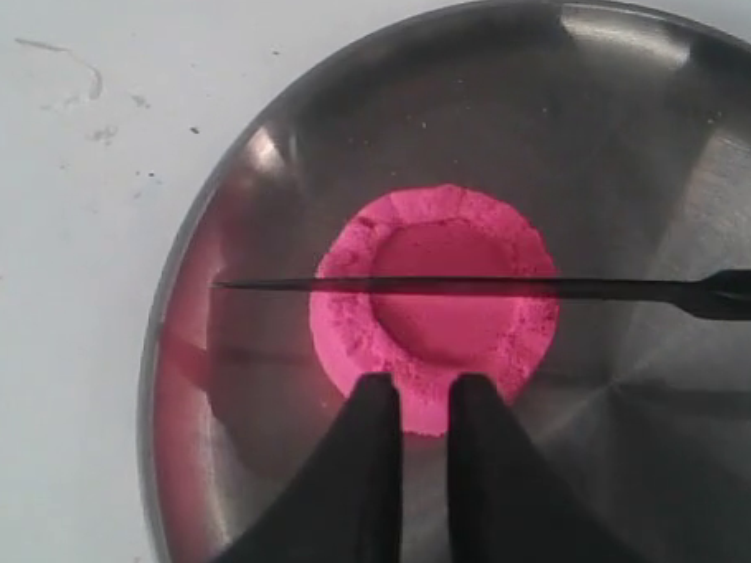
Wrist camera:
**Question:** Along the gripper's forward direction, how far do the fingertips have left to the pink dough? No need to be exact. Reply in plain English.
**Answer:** In the gripper's forward direction, the gap from the tips to the pink dough measures 11 centimetres.

